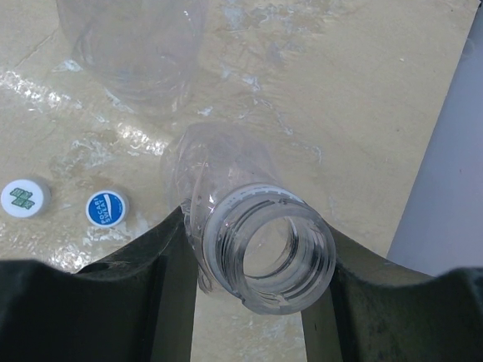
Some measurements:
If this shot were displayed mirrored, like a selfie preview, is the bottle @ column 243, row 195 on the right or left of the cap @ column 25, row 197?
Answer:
Left.
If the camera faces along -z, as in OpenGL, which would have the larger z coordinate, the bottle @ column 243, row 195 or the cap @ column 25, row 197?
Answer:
The bottle.
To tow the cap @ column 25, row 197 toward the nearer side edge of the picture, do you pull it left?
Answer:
Yes.
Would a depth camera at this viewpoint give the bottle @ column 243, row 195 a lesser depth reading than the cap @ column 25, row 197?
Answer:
Yes.
